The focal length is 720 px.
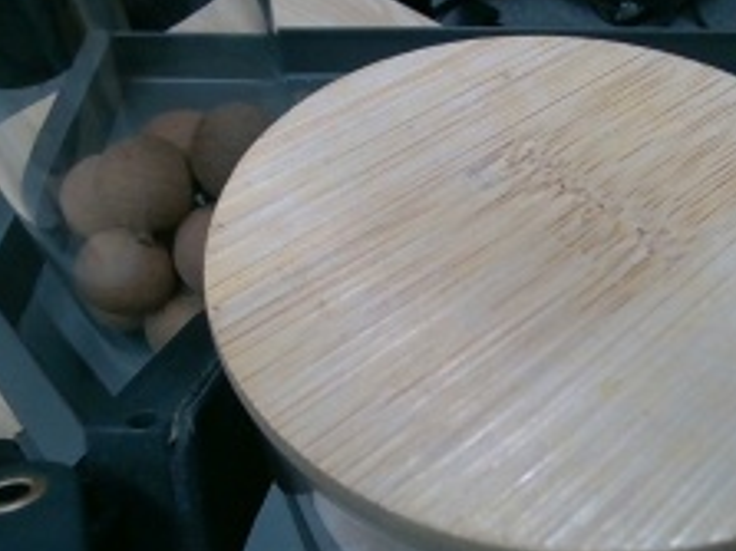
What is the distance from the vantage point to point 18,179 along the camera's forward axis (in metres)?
0.148

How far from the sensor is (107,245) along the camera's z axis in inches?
6.37

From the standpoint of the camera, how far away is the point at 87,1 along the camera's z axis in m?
0.118

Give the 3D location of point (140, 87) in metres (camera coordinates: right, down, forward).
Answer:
(-0.039, -0.033, 0.132)

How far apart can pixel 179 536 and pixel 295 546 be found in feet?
0.317

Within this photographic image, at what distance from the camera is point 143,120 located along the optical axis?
0.138 metres

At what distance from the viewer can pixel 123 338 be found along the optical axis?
0.191 metres

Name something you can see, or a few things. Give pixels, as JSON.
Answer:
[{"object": "round wooden lid", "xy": [572, 305]}]

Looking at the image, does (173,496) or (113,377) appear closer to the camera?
(173,496)

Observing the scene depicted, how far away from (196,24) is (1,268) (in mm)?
109

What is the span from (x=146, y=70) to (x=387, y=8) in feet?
1.382

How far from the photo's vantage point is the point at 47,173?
0.144 meters

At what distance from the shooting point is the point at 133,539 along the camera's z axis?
72mm

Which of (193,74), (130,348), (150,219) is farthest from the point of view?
(130,348)

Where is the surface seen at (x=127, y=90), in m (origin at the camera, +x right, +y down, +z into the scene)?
(-0.041, -0.032, 0.132)

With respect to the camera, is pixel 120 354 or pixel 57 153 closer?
pixel 57 153

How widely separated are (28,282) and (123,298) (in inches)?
2.27

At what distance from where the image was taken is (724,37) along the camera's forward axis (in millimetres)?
245
